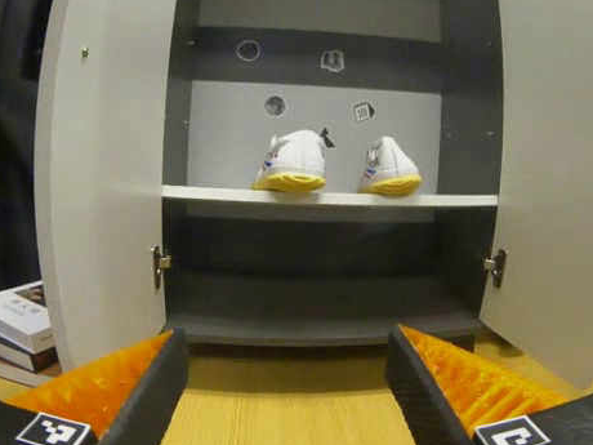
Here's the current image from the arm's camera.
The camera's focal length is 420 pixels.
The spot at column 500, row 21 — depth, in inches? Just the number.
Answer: 18.2
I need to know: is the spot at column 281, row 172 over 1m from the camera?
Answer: no
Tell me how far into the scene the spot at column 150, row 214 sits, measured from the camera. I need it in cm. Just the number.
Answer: 46.7
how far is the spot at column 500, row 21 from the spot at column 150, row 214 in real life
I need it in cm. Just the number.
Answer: 55.4
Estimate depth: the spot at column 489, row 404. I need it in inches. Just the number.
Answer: 3.9
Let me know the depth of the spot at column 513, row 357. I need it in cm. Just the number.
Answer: 60.4
